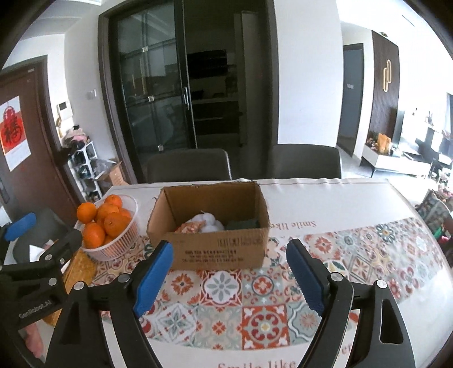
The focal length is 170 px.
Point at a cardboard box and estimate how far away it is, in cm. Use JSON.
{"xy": [215, 249], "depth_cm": 32.4}
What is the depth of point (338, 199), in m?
0.563
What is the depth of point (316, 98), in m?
1.155
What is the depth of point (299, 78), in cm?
107.0
